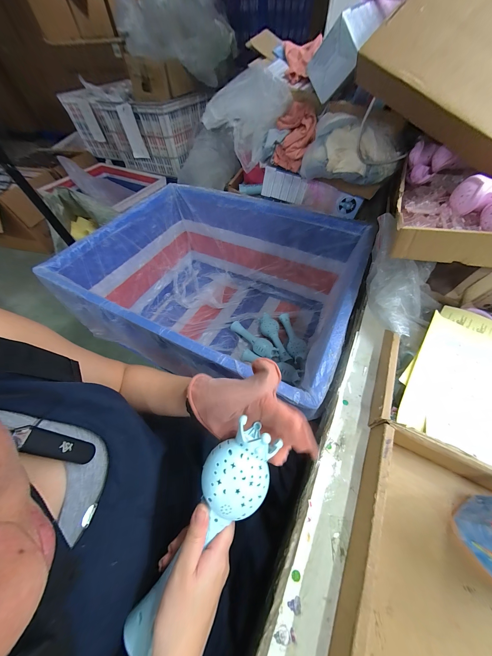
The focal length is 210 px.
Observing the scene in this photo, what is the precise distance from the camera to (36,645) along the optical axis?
13.2cm

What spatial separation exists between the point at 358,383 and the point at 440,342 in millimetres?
151

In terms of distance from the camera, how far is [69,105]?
1555mm

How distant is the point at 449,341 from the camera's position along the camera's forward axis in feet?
1.205

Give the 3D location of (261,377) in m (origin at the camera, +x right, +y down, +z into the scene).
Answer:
(0.019, 0.063, 0.267)

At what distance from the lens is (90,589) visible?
6.89 inches

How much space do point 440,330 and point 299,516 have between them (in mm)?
378

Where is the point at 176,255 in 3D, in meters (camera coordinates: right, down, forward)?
(-0.335, -0.349, 1.016)

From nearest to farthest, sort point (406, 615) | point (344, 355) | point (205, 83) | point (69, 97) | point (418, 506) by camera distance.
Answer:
point (406, 615), point (418, 506), point (344, 355), point (205, 83), point (69, 97)

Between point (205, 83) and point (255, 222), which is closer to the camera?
point (255, 222)

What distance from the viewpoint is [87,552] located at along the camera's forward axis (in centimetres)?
18.3

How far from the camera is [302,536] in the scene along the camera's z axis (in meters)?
0.284

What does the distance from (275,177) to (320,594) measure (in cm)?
93.4

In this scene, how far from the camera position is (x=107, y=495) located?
0.212 metres

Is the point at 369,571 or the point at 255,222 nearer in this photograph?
the point at 369,571

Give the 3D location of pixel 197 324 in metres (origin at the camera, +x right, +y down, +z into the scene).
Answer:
(-0.218, -0.016, 0.946)

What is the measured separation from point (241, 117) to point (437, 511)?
1.003 metres

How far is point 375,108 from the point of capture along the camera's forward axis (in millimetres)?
523

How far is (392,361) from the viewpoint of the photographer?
1.180ft

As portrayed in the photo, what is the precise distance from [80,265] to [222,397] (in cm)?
68.4

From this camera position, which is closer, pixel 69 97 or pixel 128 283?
pixel 128 283

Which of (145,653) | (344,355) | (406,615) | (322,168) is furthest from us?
(322,168)

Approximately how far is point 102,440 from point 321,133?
792 millimetres
